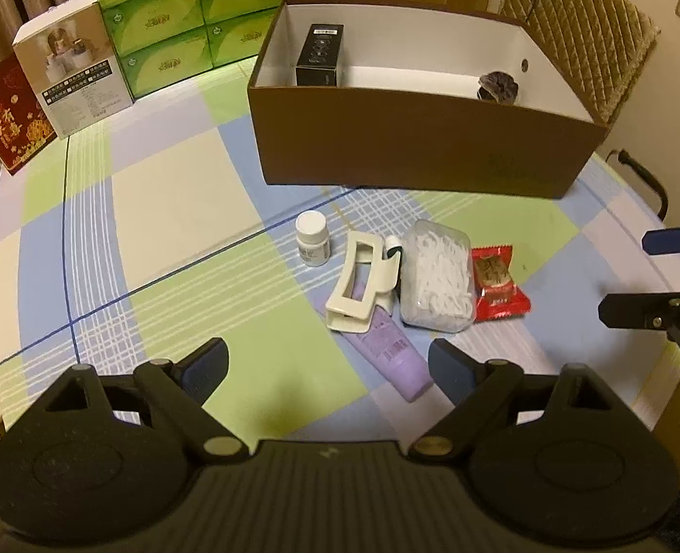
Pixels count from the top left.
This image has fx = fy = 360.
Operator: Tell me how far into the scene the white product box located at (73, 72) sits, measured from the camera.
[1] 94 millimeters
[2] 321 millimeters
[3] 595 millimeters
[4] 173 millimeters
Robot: 2
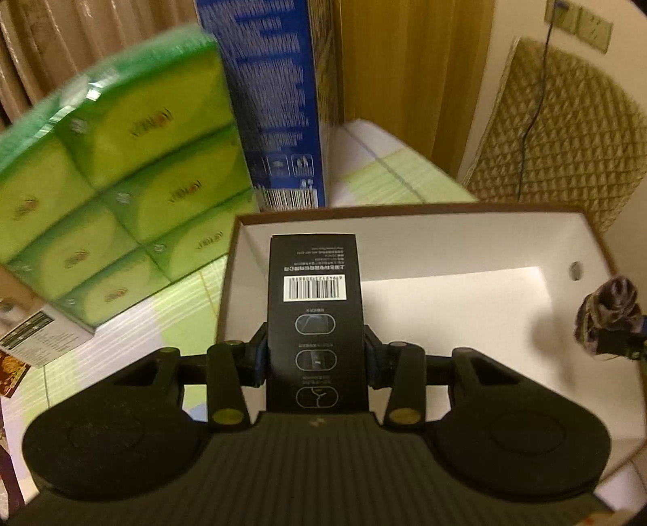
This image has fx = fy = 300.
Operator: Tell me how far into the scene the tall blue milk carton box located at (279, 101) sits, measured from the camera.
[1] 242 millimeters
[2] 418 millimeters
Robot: 1
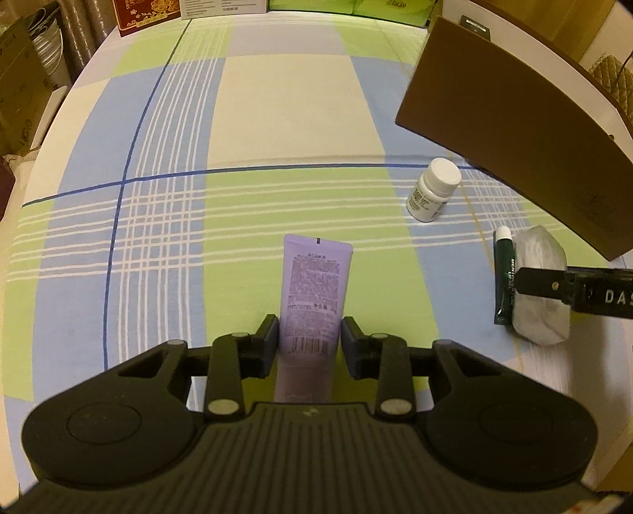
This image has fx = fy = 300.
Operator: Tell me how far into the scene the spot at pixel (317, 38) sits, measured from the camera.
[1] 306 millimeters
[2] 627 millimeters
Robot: 1
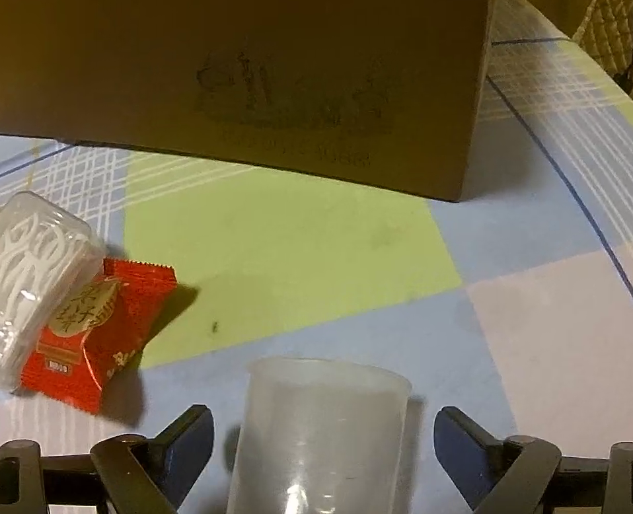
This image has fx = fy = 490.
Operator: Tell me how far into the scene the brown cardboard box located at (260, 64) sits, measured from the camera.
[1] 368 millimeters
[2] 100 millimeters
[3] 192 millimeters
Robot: 3
